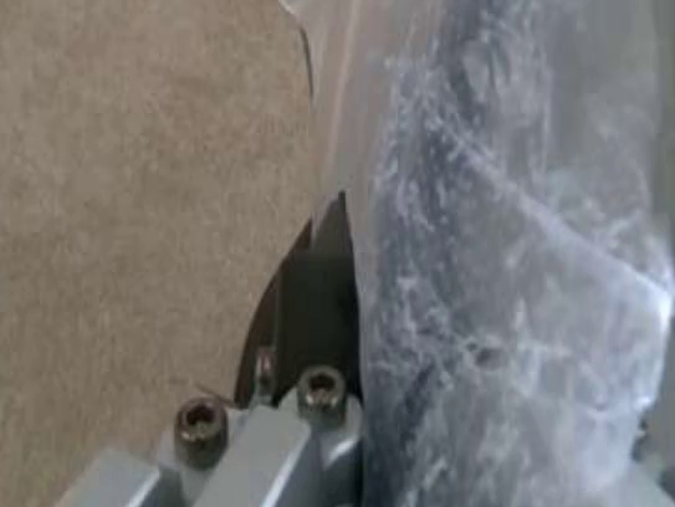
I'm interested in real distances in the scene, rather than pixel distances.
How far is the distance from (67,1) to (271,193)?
0.663 feet

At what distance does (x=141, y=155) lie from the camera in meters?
0.446

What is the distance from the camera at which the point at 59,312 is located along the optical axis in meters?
0.390

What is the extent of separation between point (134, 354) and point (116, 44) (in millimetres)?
196

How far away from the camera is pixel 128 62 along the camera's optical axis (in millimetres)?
470

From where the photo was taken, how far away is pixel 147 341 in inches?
15.80

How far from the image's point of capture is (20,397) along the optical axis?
366mm

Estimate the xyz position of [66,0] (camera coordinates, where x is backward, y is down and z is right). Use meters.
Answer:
(-0.473, -0.152, -0.217)

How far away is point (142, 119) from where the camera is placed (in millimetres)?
456

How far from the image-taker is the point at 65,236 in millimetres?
408

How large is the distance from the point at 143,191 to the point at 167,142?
3.8cm

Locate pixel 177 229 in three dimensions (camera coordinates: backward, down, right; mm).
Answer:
(-435, -13, -116)

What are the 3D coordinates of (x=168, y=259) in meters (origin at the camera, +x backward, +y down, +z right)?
(-0.425, 0.003, -0.120)

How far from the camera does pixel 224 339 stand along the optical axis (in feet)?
1.369

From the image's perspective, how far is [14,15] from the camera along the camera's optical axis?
0.454 m

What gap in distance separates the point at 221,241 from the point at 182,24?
15.5cm

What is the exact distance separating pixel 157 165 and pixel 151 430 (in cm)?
15.0
